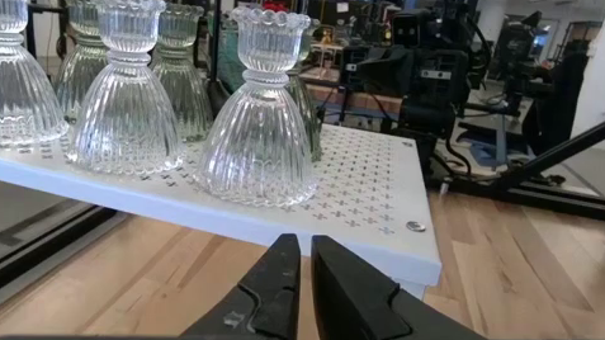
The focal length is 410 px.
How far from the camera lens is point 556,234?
0.63m

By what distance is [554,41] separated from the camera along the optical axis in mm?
3471

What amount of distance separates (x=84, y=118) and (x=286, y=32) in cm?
11.8

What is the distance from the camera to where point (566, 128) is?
2399 mm

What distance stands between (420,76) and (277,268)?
1.754ft

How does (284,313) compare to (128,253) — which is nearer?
(284,313)

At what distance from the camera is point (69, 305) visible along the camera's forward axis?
0.32m

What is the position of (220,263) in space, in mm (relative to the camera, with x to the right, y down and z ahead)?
(-85, 96, 415)

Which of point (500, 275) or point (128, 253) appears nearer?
point (128, 253)

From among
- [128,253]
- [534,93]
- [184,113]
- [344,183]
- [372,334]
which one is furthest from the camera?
[534,93]

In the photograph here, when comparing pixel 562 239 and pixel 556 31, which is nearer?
pixel 562 239

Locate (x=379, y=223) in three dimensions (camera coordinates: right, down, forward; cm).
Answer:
(3.8, 2.7, 20.5)

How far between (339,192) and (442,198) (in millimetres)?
516

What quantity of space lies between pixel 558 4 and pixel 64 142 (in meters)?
4.01

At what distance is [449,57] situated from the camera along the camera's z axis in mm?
553

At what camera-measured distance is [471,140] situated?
2.81 m

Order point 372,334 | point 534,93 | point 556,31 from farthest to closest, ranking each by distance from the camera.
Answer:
point 556,31 → point 534,93 → point 372,334

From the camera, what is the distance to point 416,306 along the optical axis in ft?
0.22

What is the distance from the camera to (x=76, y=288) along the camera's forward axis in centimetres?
34.1

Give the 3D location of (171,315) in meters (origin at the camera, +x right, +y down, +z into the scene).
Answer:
(-0.110, 0.123, 0.333)

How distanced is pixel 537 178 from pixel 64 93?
79.0 cm

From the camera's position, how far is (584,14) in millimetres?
3377

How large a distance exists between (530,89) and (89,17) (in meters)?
1.69
